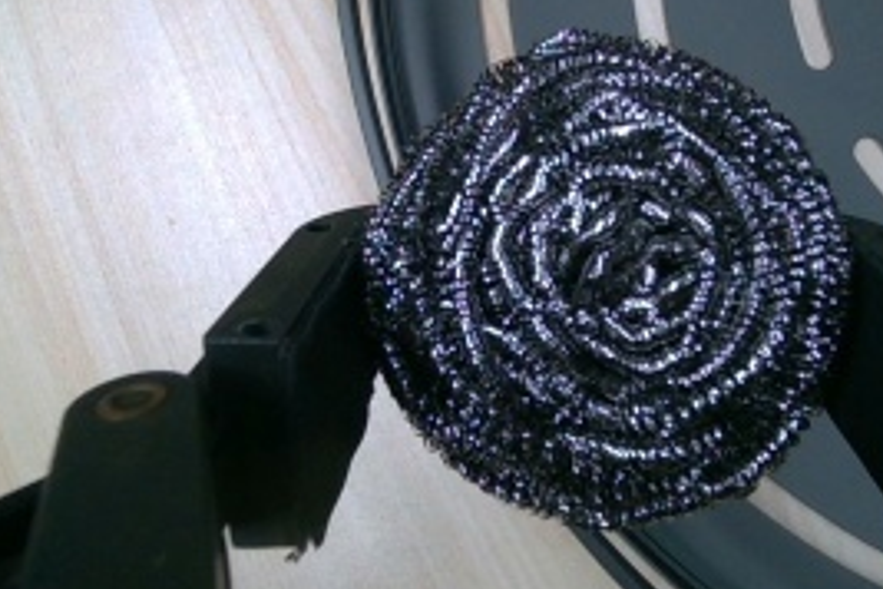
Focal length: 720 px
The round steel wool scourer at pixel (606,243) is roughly five centimetres across.
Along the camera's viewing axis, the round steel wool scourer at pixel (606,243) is eight centimetres out.
